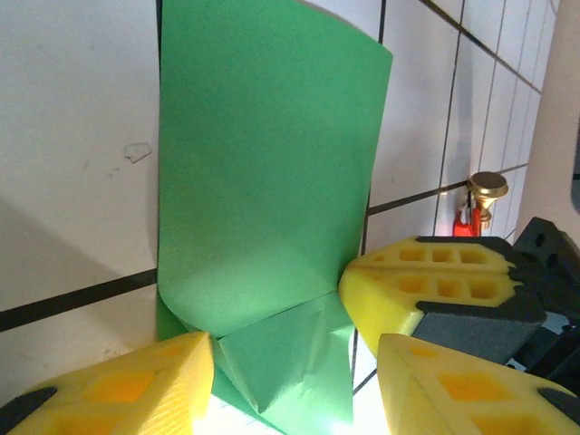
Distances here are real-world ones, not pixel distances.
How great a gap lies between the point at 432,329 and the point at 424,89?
130 mm

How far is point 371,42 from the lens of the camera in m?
0.14

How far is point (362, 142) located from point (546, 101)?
56.0cm

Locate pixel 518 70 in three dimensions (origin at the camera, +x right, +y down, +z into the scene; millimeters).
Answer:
(239, -155, 368)

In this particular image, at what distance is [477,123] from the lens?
0.926ft

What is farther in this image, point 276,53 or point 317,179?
point 317,179

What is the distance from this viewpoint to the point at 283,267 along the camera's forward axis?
12.4 centimetres

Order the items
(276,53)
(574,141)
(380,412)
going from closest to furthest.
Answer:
1. (276,53)
2. (380,412)
3. (574,141)

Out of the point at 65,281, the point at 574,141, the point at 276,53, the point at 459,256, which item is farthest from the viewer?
the point at 574,141

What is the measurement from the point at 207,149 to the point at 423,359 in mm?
71

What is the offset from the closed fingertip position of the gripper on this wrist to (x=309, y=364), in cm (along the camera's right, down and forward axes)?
(0.7, 2.3, 4.8)

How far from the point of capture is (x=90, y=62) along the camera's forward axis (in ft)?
0.23

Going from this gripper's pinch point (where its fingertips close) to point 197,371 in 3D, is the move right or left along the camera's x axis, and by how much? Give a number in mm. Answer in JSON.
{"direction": "left", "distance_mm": 22}

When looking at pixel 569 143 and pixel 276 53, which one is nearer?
pixel 276 53

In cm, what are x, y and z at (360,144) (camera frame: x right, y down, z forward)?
(3.0, -3.1, 14.8)

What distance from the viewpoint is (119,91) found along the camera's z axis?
0.242ft

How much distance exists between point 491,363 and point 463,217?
224mm

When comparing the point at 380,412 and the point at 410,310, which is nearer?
the point at 410,310

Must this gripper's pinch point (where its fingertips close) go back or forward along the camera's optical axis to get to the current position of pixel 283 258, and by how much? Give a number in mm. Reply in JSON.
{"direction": "forward", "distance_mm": 30}

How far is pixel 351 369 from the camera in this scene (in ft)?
0.60

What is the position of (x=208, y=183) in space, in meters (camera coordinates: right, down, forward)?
(-0.021, -0.010, 0.095)

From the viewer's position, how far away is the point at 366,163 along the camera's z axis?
0.15 metres

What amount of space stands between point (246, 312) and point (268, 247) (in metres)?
0.02

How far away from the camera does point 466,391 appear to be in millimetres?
73

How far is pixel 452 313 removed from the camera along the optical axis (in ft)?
0.40

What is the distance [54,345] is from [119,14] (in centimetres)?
6.9

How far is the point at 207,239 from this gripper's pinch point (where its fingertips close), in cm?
3.7
